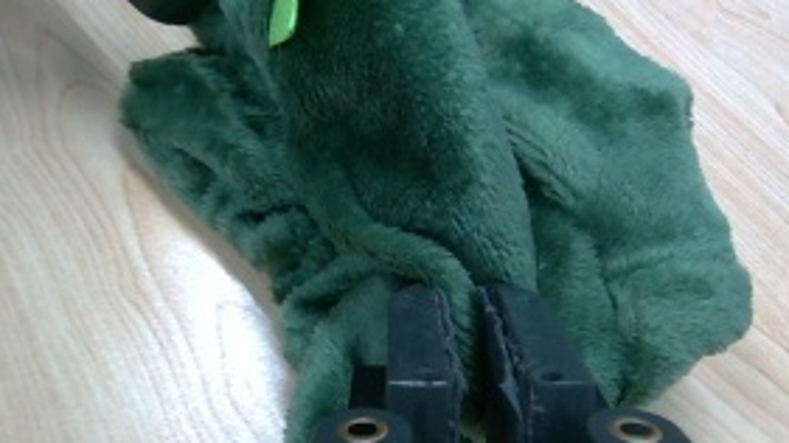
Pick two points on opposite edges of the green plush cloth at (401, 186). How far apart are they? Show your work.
Physical span ≈ 12.1 cm
Edge pixels: (211, 224), (688, 130)
Span in pixels = √((688 − 211)² + (224 − 130)²) = 486 px
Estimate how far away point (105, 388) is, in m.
0.15
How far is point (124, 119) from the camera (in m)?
0.17
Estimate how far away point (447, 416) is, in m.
0.07
